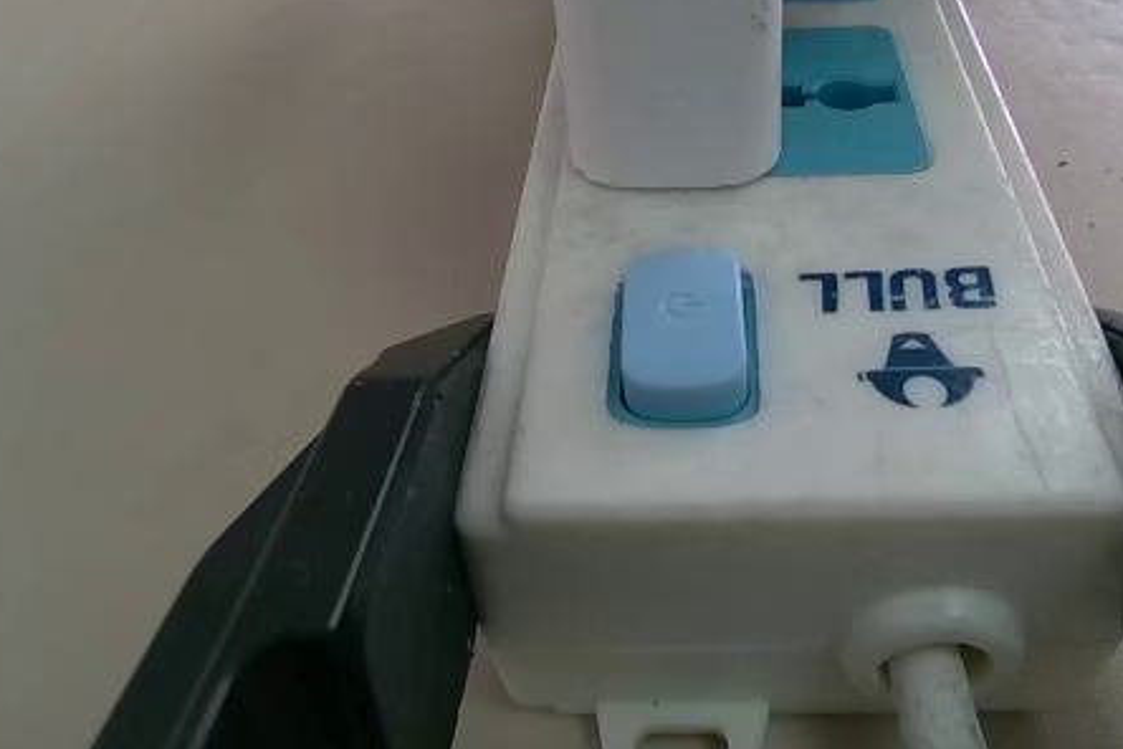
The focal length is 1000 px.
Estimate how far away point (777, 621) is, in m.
0.086
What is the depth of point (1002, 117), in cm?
11.8
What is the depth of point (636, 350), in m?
0.086
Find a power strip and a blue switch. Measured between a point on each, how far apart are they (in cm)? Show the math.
Power strip: pixel (813, 421), depth ≈ 8.4 cm
Blue switch: pixel (684, 335), depth ≈ 8.7 cm
Gap in the image plane ≈ 1.3 cm
Depth gap = 8.7 - 8.4 = 0.3 cm
Total distance = √(gap in the image plane² + depth gap²) = √(1.3² + 0.3²) = 1.3 cm
